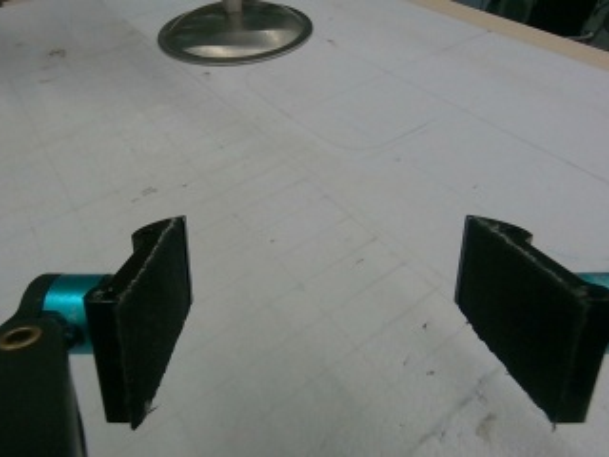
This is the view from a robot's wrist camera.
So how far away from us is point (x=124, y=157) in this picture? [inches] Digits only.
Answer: 10.3
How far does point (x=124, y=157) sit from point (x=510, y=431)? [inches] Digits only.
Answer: 9.8
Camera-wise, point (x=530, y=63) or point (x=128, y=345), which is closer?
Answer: point (x=128, y=345)
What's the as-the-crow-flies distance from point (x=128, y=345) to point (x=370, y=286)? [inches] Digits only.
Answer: 5.4
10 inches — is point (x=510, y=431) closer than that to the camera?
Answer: Yes.
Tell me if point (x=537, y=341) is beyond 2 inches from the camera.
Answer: Yes.
